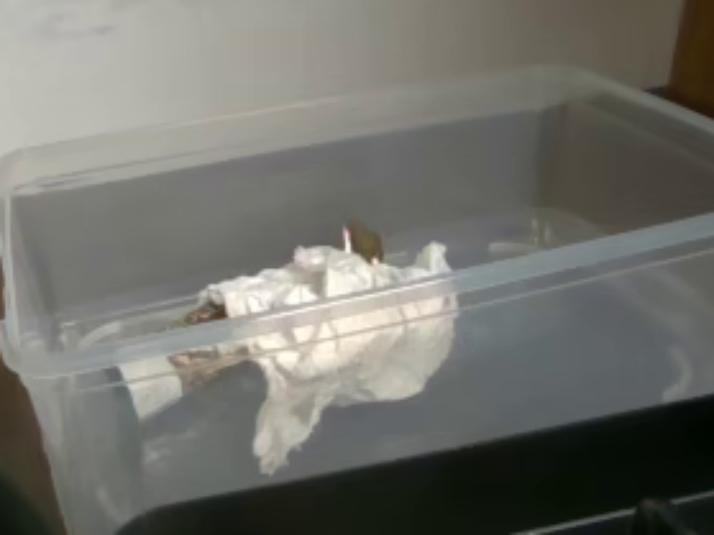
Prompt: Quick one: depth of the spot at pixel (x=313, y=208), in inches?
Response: About 18.5 inches.

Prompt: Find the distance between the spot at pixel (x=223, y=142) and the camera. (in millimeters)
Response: The spot at pixel (x=223, y=142) sits about 432 millimeters away.

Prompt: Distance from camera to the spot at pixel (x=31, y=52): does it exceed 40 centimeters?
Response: Yes.

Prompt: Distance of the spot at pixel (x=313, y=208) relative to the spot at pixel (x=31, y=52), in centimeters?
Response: Close to 24.9 centimeters.

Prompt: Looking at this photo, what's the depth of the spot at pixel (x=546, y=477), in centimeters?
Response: Looks like 32.6 centimeters.

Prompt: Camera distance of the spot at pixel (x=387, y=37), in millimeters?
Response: It's 660 millimeters away.

